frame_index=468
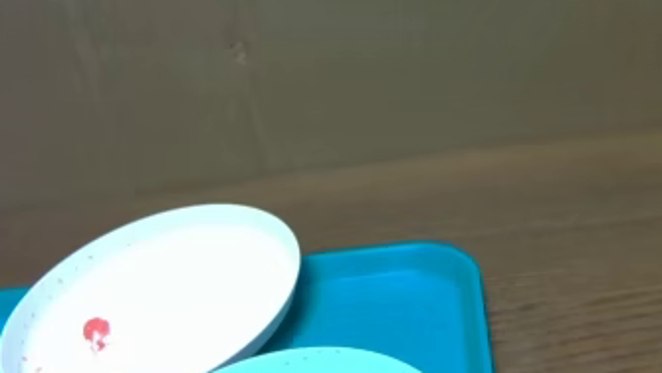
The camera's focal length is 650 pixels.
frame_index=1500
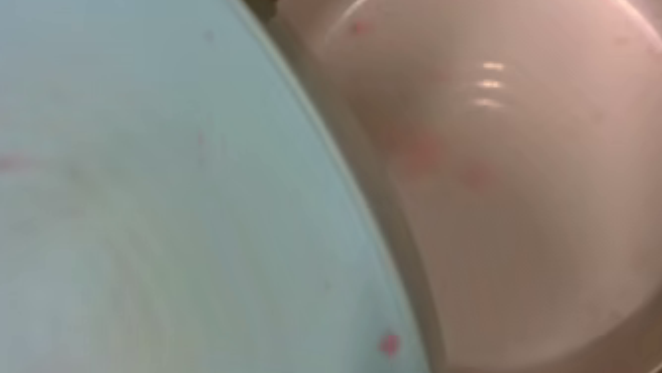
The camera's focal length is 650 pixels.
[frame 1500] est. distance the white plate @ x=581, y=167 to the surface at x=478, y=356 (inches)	3.2
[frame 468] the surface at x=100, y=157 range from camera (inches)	27.0
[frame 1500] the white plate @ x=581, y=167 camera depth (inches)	8.9
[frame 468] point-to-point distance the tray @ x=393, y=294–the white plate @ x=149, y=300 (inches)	6.6
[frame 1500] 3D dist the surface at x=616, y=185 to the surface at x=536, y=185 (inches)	1.2
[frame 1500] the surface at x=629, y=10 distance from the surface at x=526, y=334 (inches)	4.9
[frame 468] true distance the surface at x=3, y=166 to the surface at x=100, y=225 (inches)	5.7
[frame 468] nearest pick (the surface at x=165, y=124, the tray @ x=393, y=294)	tray @ x=393, y=294
